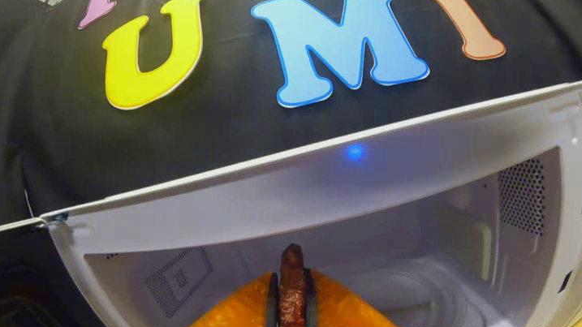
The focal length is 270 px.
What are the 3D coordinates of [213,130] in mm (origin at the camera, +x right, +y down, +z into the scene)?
(-149, -73, 490)

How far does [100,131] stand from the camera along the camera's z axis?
50.3 cm

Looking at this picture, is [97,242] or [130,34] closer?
[97,242]

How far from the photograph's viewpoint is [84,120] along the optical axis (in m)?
0.51

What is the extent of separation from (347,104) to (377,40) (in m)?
0.18

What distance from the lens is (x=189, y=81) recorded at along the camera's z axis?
0.49 m

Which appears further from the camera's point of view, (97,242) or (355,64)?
(355,64)

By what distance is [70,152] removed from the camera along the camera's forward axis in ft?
1.66

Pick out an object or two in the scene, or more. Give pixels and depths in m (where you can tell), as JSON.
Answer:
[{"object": "orange plate", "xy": [352, 317], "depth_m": 0.089}, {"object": "perforated vent", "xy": [523, 195]}, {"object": "glass turntable", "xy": [442, 304]}]

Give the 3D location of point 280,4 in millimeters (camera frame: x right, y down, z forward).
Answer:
(-24, -409, 497)

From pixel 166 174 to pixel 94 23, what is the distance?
2.069 ft

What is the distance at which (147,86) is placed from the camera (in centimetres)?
49.9

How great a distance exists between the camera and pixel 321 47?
19.15 inches

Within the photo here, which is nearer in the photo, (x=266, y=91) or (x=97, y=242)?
(x=97, y=242)

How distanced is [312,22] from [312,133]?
281 millimetres

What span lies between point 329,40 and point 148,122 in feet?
1.38

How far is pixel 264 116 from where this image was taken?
487 millimetres

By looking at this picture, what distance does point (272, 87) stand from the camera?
1.598 ft
